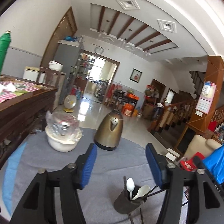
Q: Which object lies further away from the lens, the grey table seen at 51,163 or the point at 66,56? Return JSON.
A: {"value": "point at 66,56"}
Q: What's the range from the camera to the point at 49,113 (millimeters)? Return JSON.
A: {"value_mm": 411}
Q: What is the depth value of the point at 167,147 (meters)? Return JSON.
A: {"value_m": 2.28}
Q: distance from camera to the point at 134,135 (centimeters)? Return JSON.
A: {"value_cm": 251}
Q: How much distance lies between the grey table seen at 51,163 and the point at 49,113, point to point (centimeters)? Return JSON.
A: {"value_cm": 22}
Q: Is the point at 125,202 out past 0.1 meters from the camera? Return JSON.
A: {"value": true}
